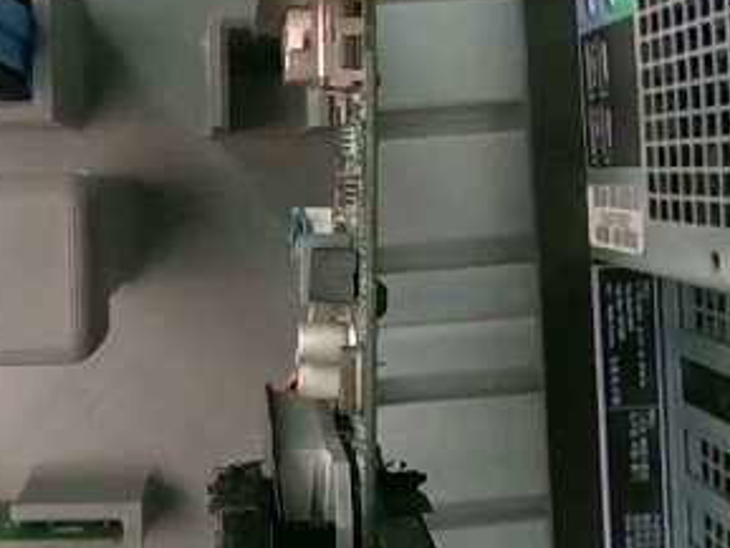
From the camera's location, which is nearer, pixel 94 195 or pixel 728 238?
pixel 94 195

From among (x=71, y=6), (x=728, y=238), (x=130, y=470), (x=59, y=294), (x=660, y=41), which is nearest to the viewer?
(x=59, y=294)

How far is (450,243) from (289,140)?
0.057 metres

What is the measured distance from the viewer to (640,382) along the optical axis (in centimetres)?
29.4

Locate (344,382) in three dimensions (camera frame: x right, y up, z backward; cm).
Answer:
(-0.3, -1.6, -15.3)

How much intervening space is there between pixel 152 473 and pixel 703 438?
15.4 centimetres

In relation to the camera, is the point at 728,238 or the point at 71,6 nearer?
the point at 728,238

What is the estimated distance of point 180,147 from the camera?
284mm

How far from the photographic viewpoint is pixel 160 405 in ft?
0.954

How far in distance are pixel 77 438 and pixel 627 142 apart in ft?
0.571

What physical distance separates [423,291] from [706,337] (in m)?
0.079

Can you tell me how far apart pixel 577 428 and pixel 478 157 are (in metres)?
0.083

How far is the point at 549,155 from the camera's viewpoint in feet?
0.936

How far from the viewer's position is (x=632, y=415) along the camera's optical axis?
29.5 cm

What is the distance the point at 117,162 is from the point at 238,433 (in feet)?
0.285

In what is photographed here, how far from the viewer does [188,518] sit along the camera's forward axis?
29.5cm

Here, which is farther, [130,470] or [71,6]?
[130,470]

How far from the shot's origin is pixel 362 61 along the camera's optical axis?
14.8 centimetres

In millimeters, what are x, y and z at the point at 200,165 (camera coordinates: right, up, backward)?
(-48, 32, -285)

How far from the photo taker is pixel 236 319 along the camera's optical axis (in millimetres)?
291

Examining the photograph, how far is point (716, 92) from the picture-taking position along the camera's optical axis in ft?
0.687

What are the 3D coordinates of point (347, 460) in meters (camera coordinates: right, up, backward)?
(-0.003, -0.027, -0.145)

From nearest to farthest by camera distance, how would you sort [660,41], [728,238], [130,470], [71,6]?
[728,238]
[660,41]
[71,6]
[130,470]
